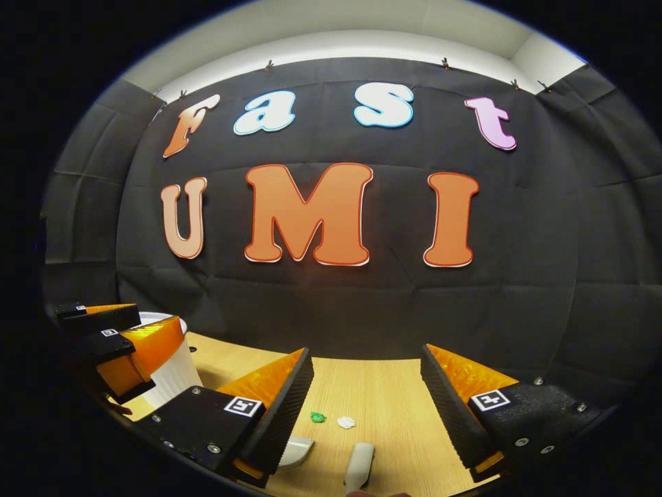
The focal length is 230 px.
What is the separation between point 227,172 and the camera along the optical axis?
62.4cm

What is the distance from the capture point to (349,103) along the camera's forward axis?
0.559m

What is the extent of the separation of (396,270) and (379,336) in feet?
0.811

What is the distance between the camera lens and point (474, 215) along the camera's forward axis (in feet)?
1.807

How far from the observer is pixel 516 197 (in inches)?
20.38

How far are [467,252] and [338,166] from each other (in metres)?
0.473

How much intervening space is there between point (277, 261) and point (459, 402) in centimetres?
61.8

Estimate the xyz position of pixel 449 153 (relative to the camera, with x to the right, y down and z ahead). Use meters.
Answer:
(0.350, -0.334, 0.544)

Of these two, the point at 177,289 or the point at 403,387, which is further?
the point at 177,289

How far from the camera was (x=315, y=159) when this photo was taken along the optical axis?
59.2cm

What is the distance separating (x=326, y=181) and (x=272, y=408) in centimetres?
59.4

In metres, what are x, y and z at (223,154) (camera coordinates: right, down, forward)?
(-0.368, -0.350, 0.617)

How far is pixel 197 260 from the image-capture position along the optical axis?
695 millimetres

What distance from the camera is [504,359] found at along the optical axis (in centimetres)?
52.9

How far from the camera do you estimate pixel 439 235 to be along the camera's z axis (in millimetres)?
572

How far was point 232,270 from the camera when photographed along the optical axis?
674 mm

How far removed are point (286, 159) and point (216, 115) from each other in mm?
402

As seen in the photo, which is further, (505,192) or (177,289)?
(177,289)

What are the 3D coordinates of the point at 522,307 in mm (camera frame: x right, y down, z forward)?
(647, 230, 520)

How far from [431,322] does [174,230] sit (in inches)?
38.18
